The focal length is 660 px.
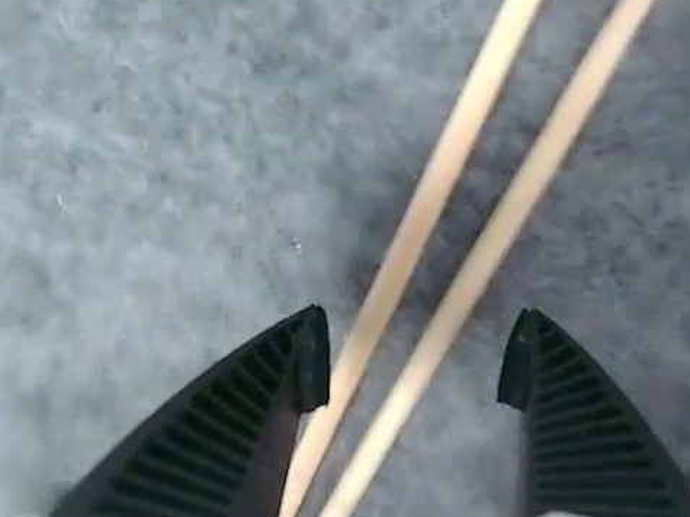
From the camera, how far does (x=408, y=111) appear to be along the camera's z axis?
0.522 ft

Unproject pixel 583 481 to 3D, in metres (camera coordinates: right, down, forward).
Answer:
(0.032, 0.030, 0.090)

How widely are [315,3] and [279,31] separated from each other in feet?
0.04

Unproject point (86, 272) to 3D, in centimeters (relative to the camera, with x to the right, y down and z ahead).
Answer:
(-6.7, 0.3, 17.5)

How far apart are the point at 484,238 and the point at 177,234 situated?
7.8 centimetres

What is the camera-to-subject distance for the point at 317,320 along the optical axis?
5.10 inches

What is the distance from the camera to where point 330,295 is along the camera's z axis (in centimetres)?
17.4

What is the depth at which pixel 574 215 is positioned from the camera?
16.1 cm

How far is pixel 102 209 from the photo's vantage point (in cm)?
16.9

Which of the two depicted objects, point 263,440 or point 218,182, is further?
point 218,182

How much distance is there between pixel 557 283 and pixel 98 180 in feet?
0.39

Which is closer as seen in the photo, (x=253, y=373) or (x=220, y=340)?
(x=253, y=373)

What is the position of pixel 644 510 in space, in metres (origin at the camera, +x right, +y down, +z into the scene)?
(0.038, 0.032, 0.085)

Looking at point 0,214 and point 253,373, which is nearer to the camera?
point 253,373

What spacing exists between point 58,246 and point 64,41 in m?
0.05

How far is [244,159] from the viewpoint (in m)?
0.16

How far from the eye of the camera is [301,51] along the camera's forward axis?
0.510 ft

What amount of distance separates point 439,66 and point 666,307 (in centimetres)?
8.5

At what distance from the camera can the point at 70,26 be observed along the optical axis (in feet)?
0.51

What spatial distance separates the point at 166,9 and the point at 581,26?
96mm

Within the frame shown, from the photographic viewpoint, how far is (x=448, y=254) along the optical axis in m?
0.17
